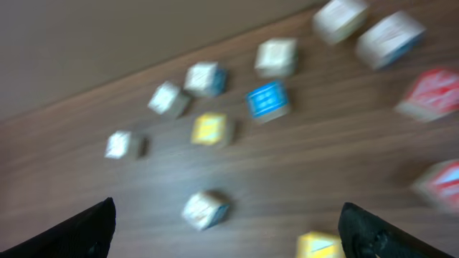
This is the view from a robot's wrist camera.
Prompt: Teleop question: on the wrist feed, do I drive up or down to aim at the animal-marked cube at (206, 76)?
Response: Up

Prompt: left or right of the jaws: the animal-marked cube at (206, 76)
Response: Left

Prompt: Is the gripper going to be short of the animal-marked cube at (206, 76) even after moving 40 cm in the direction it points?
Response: No

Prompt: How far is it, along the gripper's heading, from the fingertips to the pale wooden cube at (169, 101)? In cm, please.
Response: 21.5 cm

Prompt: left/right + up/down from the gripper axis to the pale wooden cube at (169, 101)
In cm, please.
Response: 7.6 cm left; 2.2 cm down

